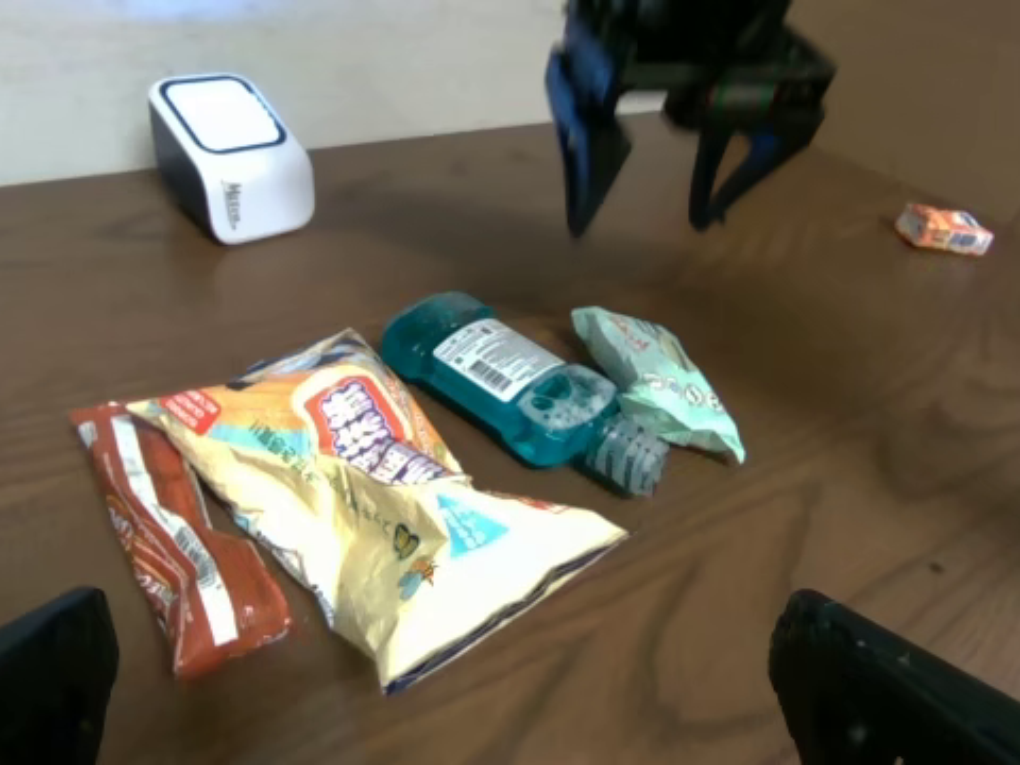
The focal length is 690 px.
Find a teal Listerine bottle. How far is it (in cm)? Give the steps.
Pixel: (540, 400)
Endpoints: (396, 317), (657, 476)
Size in pixels = sqrt((657 - 396)^2 + (476 - 317)^2) = 306 px
True size: about 17.3 cm
Depth = focal length * true size / size in pixels = 690 * 17.3 / 306 = 39.0 cm
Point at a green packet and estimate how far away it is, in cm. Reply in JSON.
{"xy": [672, 402], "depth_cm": 37.8}
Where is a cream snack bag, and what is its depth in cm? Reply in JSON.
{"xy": [426, 559], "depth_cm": 24.4}
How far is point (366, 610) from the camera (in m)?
0.253
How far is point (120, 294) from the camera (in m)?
0.455
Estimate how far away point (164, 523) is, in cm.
28.4
